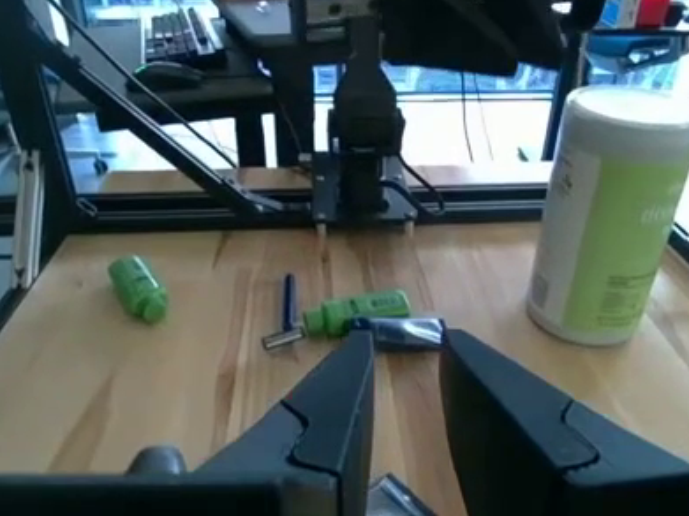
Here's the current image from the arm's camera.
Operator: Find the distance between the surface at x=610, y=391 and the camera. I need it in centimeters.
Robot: I'd say 46.9 cm.
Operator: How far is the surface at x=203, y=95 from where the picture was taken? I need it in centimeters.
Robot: Maybe 95.0 cm.
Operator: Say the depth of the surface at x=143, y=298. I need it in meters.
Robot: It's roughly 0.546 m from the lens.
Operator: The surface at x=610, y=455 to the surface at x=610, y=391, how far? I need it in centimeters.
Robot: My estimate is 46.2 cm.
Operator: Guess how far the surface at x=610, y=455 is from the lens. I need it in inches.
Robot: 2.4 in, roughly.
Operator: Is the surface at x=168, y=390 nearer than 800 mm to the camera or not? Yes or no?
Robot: Yes
